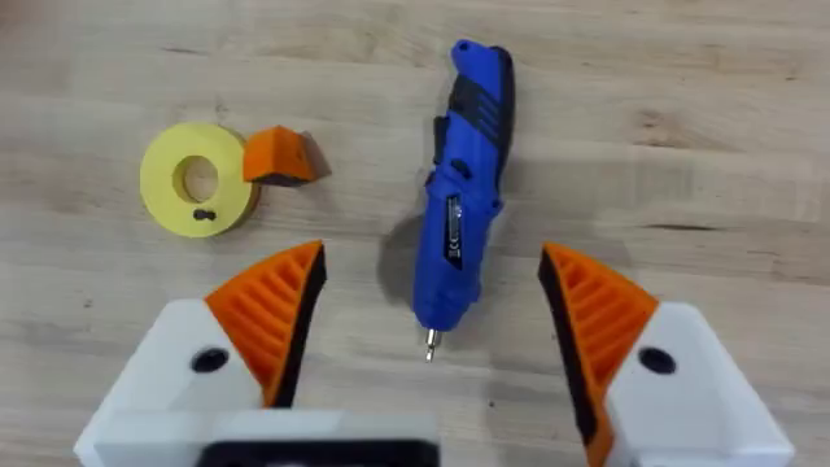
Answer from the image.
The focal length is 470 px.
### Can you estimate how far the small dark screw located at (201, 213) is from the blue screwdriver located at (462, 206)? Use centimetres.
Approximately 19.7 cm.

